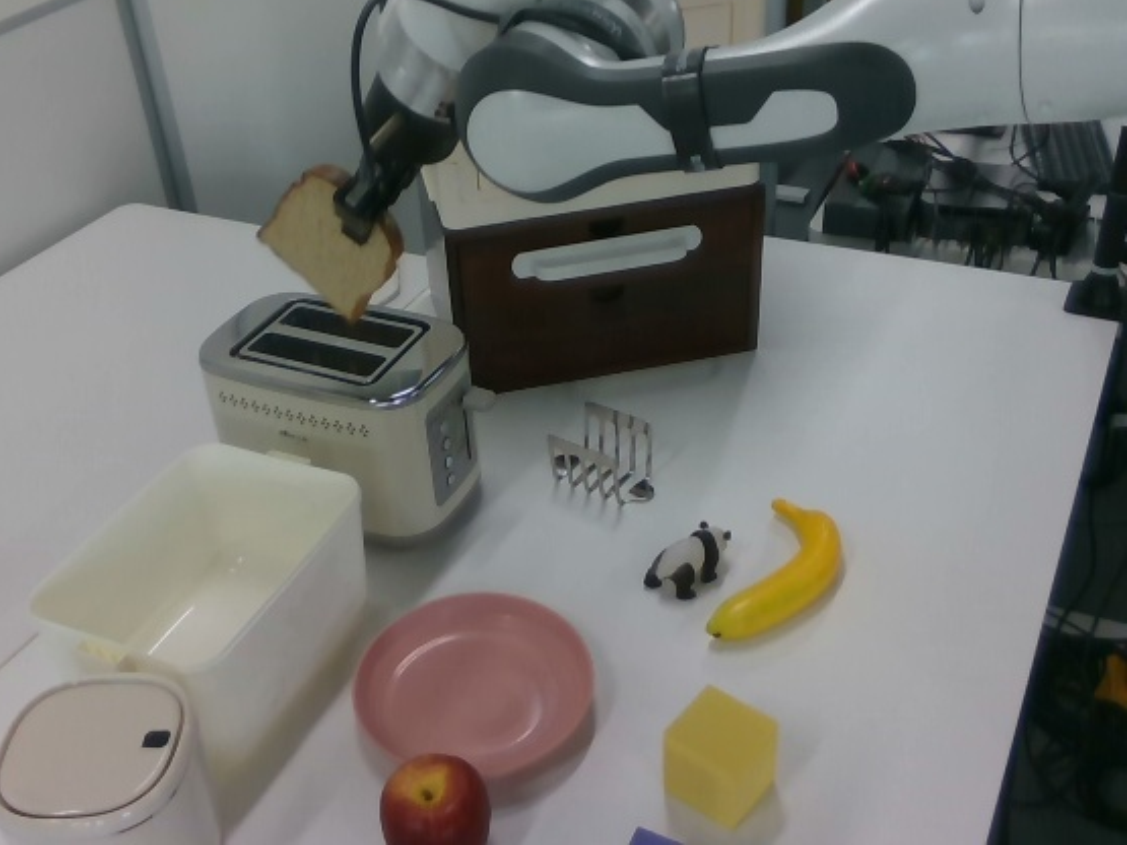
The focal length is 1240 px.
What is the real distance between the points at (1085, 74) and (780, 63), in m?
0.146
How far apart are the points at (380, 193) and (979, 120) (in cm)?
45.0
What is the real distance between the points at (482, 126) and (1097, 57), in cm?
31.9
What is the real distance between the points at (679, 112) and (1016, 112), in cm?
17.3
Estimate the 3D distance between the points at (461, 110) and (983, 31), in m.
0.286
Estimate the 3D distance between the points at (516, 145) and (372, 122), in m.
0.208
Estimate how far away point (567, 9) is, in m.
0.736
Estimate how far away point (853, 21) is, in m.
0.635
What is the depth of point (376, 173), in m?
0.908
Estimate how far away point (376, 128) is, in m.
0.885
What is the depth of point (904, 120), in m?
0.649
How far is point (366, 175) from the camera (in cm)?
90.8
